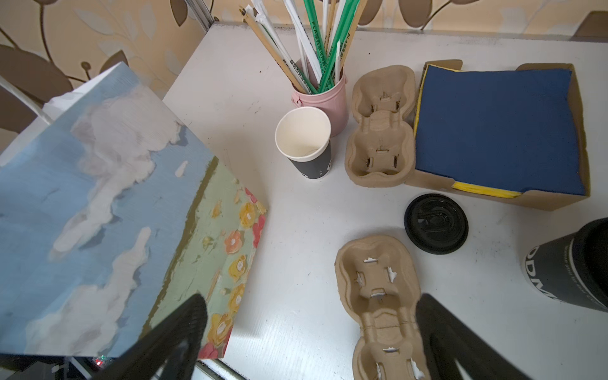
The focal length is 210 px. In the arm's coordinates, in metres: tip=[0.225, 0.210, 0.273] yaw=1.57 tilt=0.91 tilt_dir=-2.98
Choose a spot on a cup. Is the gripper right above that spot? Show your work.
Cup: pixel (302, 132)
Going straight down, the gripper lands at: (344, 293)
Offset right in the picture ~ -0.043 m
Offset up in the picture ~ 0.213 m
Picture right, in the arm's axes = (cos(yaw), sin(yaw)) = (cos(1.57), sin(1.57)) = (0.001, 1.000)
Picture up, in the arm's axes = (-sin(yaw), cos(yaw)) = (-1.000, 0.001)
Move = offset right * picture right + offset up * picture up = -0.043 * (0.001, 1.000) + 0.213 * (-1.000, 0.001) = (-0.213, -0.043) m
New position = tip + move = (0.225, 0.210) + (-0.213, -0.043) = (0.012, 0.167) m
Length of the move = sqrt((-0.213)**2 + (-0.043)**2) = 0.217 m
Lined up (within 0.02 m)? 0.217 >= 0.02, so no
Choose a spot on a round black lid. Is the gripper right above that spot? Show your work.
Round black lid: pixel (435, 222)
Going straight down, the gripper lands at: (344, 293)
Offset right in the picture ~ 0.143 m
Offset up in the picture ~ 0.089 m
Picture right, in the arm's axes = (cos(yaw), sin(yaw)) = (cos(1.57), sin(1.57)) = (0.001, 1.000)
Picture up, in the arm's axes = (-sin(yaw), cos(yaw)) = (-1.000, 0.001)
Move = offset right * picture right + offset up * picture up = 0.143 * (0.001, 1.000) + 0.089 * (-1.000, 0.001) = (-0.089, 0.143) m
New position = tip + move = (0.225, 0.210) + (-0.089, 0.143) = (0.136, 0.353) m
Length of the move = sqrt((-0.089)**2 + 0.143**2) = 0.168 m
Lined up (within 0.02 m)? 0.168 >= 0.02, so no
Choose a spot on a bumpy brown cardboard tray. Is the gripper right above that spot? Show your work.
Bumpy brown cardboard tray: pixel (378, 162)
Going straight down, the gripper lands at: (344, 293)
Offset right in the picture ~ 0.073 m
Offset up in the picture ~ 0.190 m
Picture right, in the arm's axes = (cos(yaw), sin(yaw)) = (cos(1.57), sin(1.57)) = (0.001, 1.000)
Picture up, in the arm's axes = (-sin(yaw), cos(yaw)) = (-1.000, 0.001)
Move = offset right * picture right + offset up * picture up = 0.073 * (0.001, 1.000) + 0.190 * (-1.000, 0.001) = (-0.190, 0.073) m
New position = tip + move = (0.225, 0.210) + (-0.190, 0.073) = (0.035, 0.283) m
Length of the move = sqrt((-0.190)**2 + 0.073**2) = 0.204 m
Lined up (within 0.02 m)? 0.204 >= 0.02, so no
